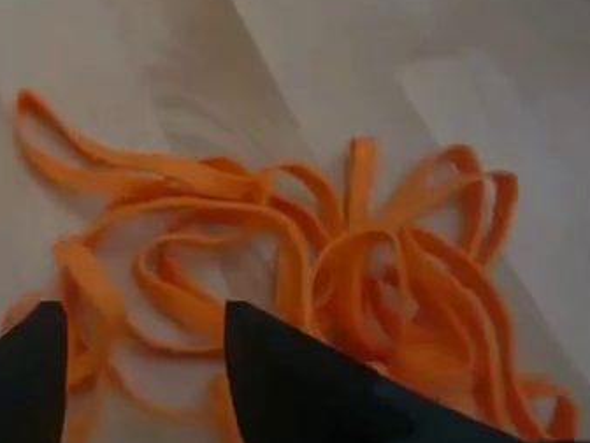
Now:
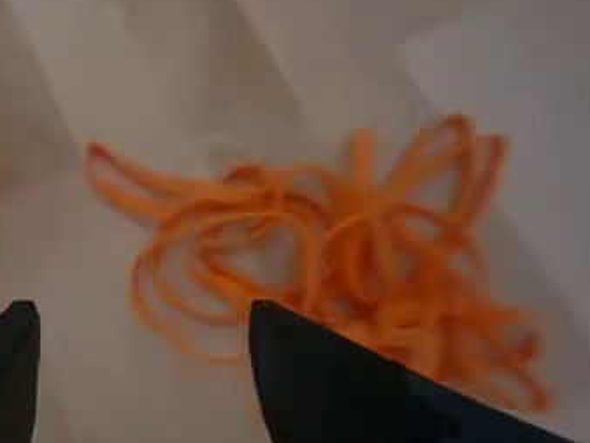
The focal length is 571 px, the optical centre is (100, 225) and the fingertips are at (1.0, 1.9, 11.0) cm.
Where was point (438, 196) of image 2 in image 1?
[443, 232]
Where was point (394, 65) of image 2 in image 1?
[390, 85]
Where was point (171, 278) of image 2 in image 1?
[111, 277]
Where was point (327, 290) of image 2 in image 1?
[319, 320]
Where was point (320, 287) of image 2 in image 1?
[311, 314]
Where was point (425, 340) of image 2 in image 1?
[449, 398]
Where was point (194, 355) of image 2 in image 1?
[136, 402]
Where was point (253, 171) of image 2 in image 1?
[230, 162]
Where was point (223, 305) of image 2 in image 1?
[179, 328]
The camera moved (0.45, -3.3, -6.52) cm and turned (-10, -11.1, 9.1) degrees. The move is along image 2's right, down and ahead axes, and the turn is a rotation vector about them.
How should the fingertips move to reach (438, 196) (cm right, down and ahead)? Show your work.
Match in image 1: (443, 232)
Lens distortion: small
Without the rotation = (443, 232) rotated by (10, 11.1, -9.1) degrees = (614, 50)
Disparity in x = 614 − 438 = 176 px
Pixels from centre = 614 − 100 = 514 px
Depth = (focal length × move right − pixels from centre × move ahead) / disparity = (571 × 0.45 − 514 × (-6.52)) / 176 = (256.95 − (-3351.28)) / 176 = 3608.23 / 176 = 20.5 cm
Right of the camera = (x − centre x) × depth / focal length = (438 − 100) × 20.5 / 571 = 12.1 cm
Down from the camera = (y − centre y) × depth / focal length = (196 − 225) × 20.5 / 571 = -1.0 cm
Offset = (right, down, depth) − fingertips = (12.1, -1.0, 20.5) − (1.0, 1.9, 11.0) = (11.1, -2.9, 9.5) cm
Would the fingertips close on that exact spot? no
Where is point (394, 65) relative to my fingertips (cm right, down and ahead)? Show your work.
Match in image 1: (390, 85)
Lens distortion: small
Without the rotation = (390, 85) rotated by (10, 11.1, -9.1) degrees = (534, -119)
Disparity in y = -119 − 65 = -184 px
Pixels from centre = -119 − 225 = -344 px
Depth = (focal length × move down − pixels from centre × move ahead) / disparity = (571 × (-3.3) − (-344) × (-6.52)) / (-184) = (-1884.3 − 2242.88) / (-184) = -4127.18 / (-184) = 22.4 cm
Right of the camera = (x − centre x) × depth / focal length = (394 − 100) × 22.4 / 571 = 11.5 cm
Down from the camera = (y − centre y) × depth / focal length = (65 − 225) × 22.4 / 571 = -6.3 cm
Offset = (right, down, depth) − fingertips = (11.5, -6.3, 22.4) − (1.0, 1.9, 11.0) = (10.5, -8.2, 11.4) cm
Would the fingertips close on that exact spot? no
